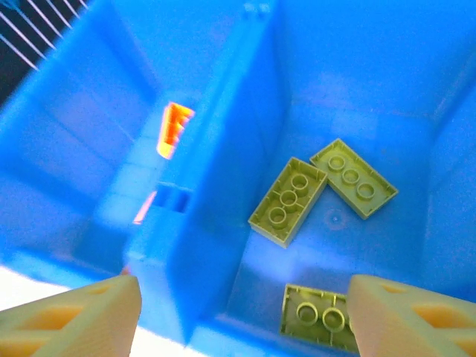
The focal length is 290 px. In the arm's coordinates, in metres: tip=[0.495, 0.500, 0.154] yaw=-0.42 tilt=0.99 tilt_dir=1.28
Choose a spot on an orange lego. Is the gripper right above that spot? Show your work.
Orange lego: pixel (177, 114)
Going straight down, the gripper lands at: (278, 320)
Gap right in the image ≈ -0.079 m
Gap up in the image ≈ 0.174 m
Image right, in the arm's axes = (cos(yaw), sin(yaw)) = (cos(-0.42), sin(-0.42)) = (0.913, -0.408)
Image up, in the arm's axes = (-sin(yaw), cos(yaw)) = (0.408, 0.913)
Move = gap right × image right + gap up × image up = -0.079 × (0.913, -0.408) + 0.174 × (0.408, 0.913) = (-0.001, 0.191) m
Goal = tip + move = (0.495, 0.500) + (-0.001, 0.191) = (0.494, 0.691) m
Length of the move = √((-0.001)² + 0.191²) = 0.191 m
Lined up (within 0.02 m)? 0.191 ≥ 0.02, so no
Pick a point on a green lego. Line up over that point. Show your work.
Green lego: pixel (280, 215)
Going straight down, the gripper lands at: (278, 320)
Gap right in the image ≈ 0.007 m
Gap up in the image ≈ 0.075 m
Image right, in the arm's axes = (cos(yaw), sin(yaw)) = (cos(-0.42), sin(-0.42)) = (0.913, -0.408)
Image up, in the arm's axes = (-sin(yaw), cos(yaw)) = (0.408, 0.913)
Move = gap right × image right + gap up × image up = 0.007 × (0.913, -0.408) + 0.075 × (0.408, 0.913) = (0.037, 0.066) m
Goal = tip + move = (0.495, 0.500) + (0.037, 0.066) = (0.532, 0.566) m
Length of the move = √(0.037² + 0.066²) = 0.076 m
Lined up before moving (within 0.02 m)? 0.076 ≥ 0.02, so no
